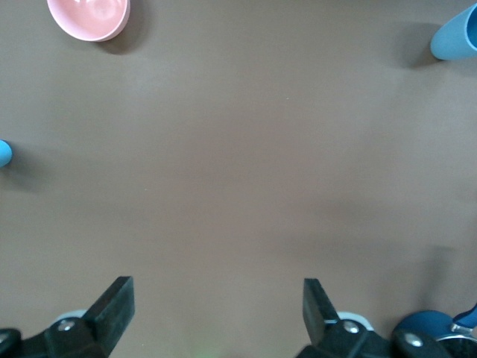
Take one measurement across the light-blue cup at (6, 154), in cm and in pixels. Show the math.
True span ≈ 4.4 cm
Edges: (6, 142), (6, 164)
Span in the image = 164 - 142 = 22 px
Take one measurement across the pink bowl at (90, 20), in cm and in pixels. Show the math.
True span ≈ 11.8 cm
Edges: (56, 20), (127, 20)
Span in the image = 127 - 56 = 71 px
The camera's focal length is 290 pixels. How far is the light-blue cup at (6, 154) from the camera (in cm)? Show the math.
Depth = focal length × true span / span in the image = 290 × 4.4 / 22 = 58.0 cm
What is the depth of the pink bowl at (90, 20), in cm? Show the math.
Depth = focal length × true span / span in the image = 290 × 11.8 / 71 = 48.2 cm
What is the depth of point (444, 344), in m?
0.561
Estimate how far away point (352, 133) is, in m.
0.553
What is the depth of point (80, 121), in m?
0.570
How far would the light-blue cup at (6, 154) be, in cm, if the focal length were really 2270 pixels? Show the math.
Depth = focal length × true span / span in the image = 2270 × 4.4 / 22 = 454.0 cm
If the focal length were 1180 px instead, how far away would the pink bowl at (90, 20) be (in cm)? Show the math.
Depth = focal length × true span / span in the image = 1180 × 11.8 / 71 = 196.1 cm
